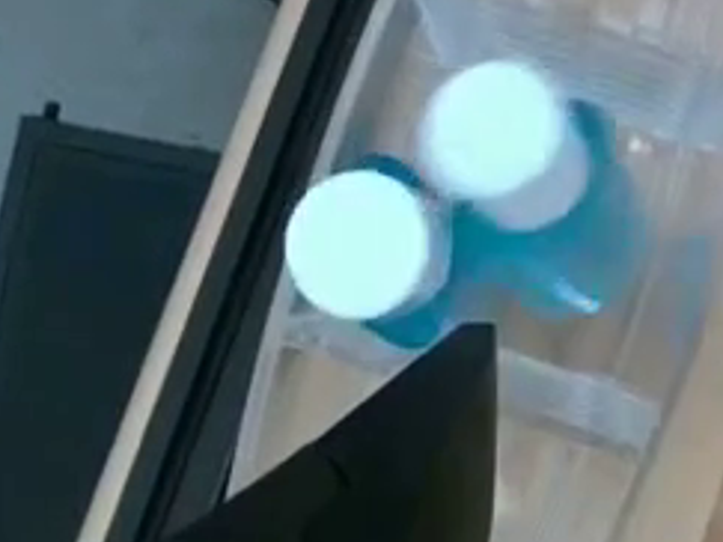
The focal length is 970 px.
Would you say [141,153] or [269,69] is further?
[141,153]

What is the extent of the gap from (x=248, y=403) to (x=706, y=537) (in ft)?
0.368

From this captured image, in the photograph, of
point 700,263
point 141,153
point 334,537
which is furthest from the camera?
point 141,153

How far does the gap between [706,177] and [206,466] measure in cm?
13.5

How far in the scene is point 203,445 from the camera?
0.230 m

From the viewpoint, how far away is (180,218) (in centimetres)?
60.0

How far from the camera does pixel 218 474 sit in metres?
0.231

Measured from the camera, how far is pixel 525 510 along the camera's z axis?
0.233 metres

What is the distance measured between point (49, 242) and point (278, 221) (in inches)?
16.59

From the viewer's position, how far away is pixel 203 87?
1.141 metres

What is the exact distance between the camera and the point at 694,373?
226 mm

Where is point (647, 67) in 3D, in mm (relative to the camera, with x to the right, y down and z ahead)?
(71, -50, 228)

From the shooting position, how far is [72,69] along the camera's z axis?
46.06 inches

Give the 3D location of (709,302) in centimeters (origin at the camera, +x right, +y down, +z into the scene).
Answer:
(8.4, 0.8, 22.5)

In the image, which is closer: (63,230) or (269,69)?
(269,69)

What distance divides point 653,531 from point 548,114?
12.8 cm

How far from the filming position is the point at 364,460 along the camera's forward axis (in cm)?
7.4

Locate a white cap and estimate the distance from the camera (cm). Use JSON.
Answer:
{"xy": [528, 177], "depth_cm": 14.3}
